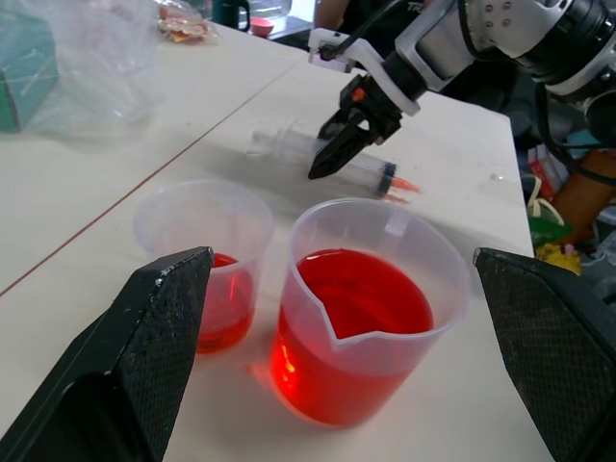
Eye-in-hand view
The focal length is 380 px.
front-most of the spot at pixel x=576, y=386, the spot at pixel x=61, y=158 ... The spot at pixel x=576, y=386
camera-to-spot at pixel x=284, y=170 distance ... 15.7 in
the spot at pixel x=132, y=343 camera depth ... 2.4 in
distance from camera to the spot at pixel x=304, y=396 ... 8.1 in
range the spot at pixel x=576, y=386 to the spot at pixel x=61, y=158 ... 15.9 in
